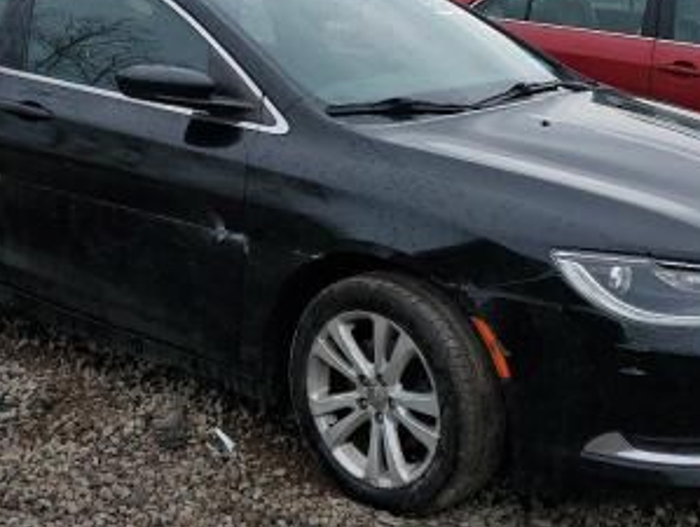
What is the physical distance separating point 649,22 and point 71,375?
3.46 metres

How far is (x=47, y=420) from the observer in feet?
13.1

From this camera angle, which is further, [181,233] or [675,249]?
[181,233]

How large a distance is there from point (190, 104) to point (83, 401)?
3.80 feet

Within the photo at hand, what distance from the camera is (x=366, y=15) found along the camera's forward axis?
4.21m

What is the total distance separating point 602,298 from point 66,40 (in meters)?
2.17

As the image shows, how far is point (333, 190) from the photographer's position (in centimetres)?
339

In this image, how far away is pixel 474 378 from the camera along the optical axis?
3185 millimetres

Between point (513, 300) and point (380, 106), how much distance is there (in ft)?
2.87

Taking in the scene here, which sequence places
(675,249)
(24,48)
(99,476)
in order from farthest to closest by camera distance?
(24,48) → (99,476) → (675,249)

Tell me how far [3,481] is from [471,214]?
161cm

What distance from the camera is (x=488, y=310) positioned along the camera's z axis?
315 centimetres

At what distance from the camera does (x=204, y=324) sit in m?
3.74

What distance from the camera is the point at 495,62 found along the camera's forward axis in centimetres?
435

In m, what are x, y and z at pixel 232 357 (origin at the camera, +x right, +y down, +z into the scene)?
(-0.36, 0.29, 3.71)

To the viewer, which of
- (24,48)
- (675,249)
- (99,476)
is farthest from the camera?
(24,48)

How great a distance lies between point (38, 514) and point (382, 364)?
1.06 metres

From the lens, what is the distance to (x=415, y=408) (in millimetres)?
3319

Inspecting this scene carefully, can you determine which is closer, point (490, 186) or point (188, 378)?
point (490, 186)

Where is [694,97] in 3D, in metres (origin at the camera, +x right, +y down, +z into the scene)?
(1.68, -0.81, 5.85)

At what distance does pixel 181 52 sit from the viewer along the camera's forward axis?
381cm

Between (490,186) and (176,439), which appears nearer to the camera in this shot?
(490,186)

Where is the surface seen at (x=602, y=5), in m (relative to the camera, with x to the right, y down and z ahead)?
(1.31, -1.34, 6.20)
